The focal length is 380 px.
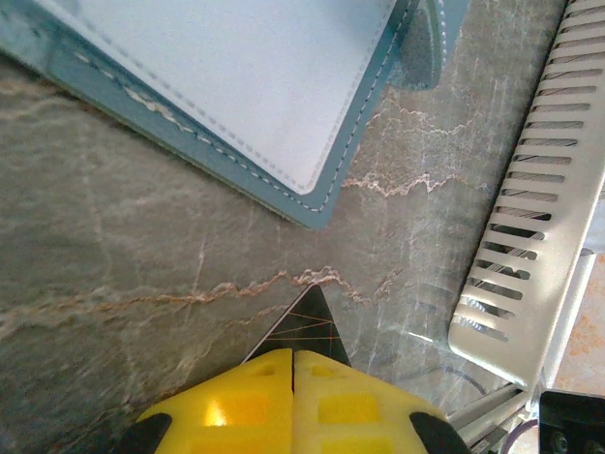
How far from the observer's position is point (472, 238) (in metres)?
0.18

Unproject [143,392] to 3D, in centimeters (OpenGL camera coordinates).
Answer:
(-2.8, -2.9, -6.5)

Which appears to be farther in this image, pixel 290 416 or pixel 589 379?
pixel 589 379

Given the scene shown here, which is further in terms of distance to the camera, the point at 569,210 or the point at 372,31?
the point at 569,210

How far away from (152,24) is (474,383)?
28.4 centimetres

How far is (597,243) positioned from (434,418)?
8.24 inches

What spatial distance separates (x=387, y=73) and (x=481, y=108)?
87 millimetres

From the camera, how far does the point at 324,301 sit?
10.1cm

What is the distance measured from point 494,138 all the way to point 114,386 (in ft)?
0.58

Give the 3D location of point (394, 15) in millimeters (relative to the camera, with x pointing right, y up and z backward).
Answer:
(20, 45, -82)

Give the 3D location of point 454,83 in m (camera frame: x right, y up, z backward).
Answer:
(0.052, 0.049, -0.131)

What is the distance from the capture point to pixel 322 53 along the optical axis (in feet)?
0.23

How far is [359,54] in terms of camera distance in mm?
77

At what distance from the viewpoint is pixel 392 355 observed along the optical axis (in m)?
0.14

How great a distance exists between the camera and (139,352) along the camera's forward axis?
63 millimetres

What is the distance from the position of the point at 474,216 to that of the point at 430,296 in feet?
0.16

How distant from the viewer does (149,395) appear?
6.6cm

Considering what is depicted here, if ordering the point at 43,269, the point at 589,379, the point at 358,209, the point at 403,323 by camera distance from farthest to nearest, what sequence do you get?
1. the point at 589,379
2. the point at 403,323
3. the point at 358,209
4. the point at 43,269

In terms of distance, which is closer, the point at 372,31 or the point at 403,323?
the point at 372,31

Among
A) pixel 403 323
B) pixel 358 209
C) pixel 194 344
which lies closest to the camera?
pixel 194 344

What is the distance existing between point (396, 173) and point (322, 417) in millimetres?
75

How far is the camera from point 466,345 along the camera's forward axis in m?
0.18

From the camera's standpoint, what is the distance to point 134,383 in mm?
63
